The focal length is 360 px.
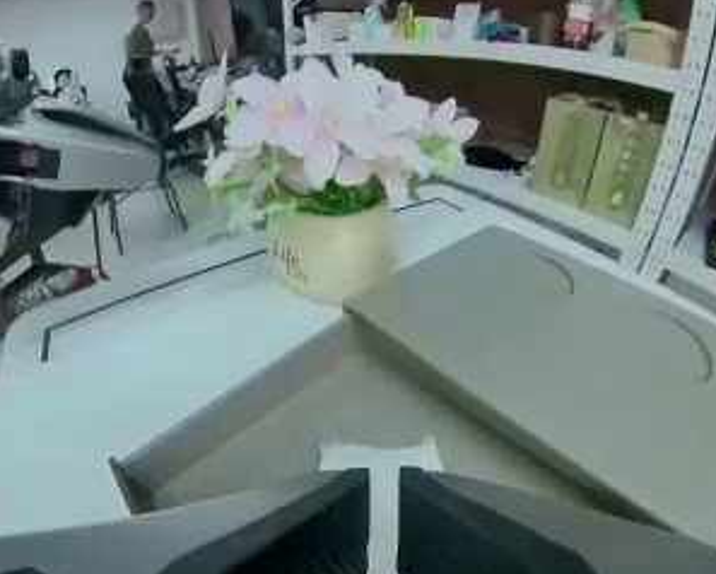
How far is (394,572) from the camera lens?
140mm

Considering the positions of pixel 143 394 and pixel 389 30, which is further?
pixel 389 30

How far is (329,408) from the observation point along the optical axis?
0.713 ft

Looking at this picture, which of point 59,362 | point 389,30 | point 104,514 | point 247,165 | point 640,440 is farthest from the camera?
point 389,30

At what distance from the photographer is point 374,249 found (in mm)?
307

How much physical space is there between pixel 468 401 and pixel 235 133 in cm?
20.3

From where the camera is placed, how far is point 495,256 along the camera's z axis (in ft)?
0.923

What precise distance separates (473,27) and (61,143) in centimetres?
133.0

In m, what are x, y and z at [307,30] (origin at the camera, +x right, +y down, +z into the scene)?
(-0.271, -1.303, 1.642)

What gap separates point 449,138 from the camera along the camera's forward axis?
26.3 centimetres

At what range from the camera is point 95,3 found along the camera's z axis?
11.176ft

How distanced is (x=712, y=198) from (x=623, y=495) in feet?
5.090

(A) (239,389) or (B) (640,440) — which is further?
(A) (239,389)

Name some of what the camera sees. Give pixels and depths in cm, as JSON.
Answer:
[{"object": "open box", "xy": [239, 413], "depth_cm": 20.1}, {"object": "white box", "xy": [382, 560], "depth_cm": 14.5}]

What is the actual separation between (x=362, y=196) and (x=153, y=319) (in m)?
0.212

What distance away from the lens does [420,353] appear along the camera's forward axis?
199mm

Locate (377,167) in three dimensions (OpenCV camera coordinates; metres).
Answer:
(0.012, -0.081, 0.240)

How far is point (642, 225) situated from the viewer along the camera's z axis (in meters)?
0.773
